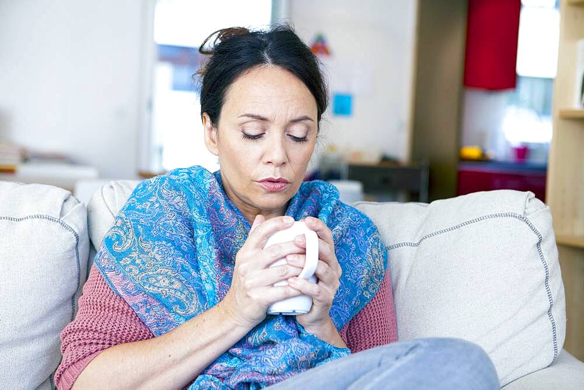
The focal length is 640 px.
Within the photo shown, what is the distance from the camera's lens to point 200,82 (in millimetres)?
1537

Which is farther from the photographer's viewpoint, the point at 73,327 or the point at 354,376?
the point at 73,327

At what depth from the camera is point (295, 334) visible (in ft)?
4.01

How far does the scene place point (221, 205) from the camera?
140 centimetres

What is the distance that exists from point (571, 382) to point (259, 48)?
3.10 feet

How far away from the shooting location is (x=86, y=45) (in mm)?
5113

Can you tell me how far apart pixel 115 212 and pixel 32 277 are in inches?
10.1

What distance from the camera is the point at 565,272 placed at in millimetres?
2600

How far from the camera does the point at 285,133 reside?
4.43 feet

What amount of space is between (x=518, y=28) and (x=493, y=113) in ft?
2.85

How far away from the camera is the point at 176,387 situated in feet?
3.78

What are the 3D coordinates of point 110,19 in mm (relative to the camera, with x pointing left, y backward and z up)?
(1445, -5133, 1399)

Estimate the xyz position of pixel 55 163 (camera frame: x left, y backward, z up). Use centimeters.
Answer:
(173, -471, 23)

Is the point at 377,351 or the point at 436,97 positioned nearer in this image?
the point at 377,351

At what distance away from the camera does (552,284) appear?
4.75ft

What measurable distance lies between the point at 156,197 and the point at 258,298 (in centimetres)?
40

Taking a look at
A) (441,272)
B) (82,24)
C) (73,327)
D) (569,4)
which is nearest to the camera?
(73,327)

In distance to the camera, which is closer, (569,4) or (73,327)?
(73,327)

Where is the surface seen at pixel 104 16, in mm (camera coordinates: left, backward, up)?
(1493, -5121, 1419)

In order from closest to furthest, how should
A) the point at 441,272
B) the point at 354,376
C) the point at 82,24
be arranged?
the point at 354,376, the point at 441,272, the point at 82,24

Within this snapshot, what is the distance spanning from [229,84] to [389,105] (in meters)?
4.65

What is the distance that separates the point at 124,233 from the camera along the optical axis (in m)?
1.29

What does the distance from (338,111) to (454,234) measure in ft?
14.1
